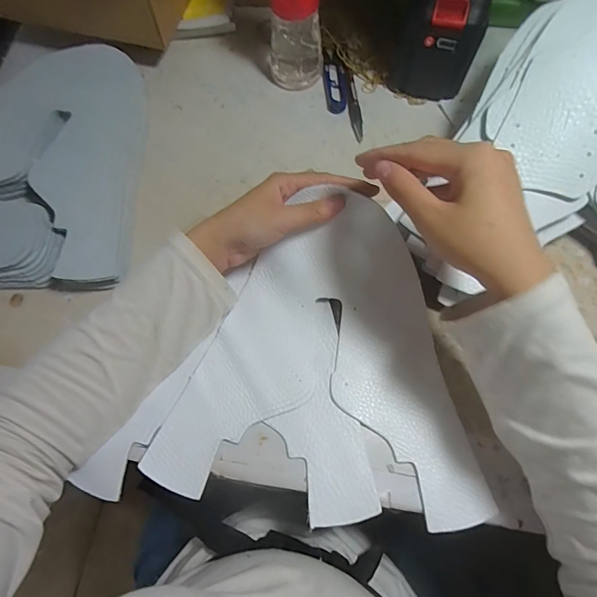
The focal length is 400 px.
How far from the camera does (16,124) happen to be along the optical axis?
0.416 meters

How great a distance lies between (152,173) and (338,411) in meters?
0.306

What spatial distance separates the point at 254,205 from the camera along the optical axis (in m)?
0.314

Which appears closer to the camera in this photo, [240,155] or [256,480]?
[256,480]

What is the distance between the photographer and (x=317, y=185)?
1.059ft

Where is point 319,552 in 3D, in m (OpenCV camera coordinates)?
(0.018, 0.222, 0.349)

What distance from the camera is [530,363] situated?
0.742 ft

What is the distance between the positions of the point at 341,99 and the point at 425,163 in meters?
0.250

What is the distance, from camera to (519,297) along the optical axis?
0.713 feet

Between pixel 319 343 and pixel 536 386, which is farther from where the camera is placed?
pixel 319 343

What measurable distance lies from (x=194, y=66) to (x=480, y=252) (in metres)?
0.423

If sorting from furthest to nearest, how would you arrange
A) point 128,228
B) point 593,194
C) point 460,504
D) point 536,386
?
point 128,228
point 593,194
point 460,504
point 536,386

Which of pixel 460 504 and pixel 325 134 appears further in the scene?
pixel 325 134

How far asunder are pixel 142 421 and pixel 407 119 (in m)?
0.406

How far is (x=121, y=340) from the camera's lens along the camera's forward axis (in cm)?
30.0

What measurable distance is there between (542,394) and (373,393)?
13.2 cm

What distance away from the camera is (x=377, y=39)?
1.590 feet

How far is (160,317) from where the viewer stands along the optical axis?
310 mm

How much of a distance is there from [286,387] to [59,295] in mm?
234

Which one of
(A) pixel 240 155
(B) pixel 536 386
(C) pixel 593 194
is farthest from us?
(A) pixel 240 155

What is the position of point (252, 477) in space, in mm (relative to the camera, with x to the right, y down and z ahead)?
(-36, 141, 316)

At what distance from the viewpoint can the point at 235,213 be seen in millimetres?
313

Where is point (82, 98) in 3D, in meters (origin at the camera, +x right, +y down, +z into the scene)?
(-0.237, -0.219, 0.437)
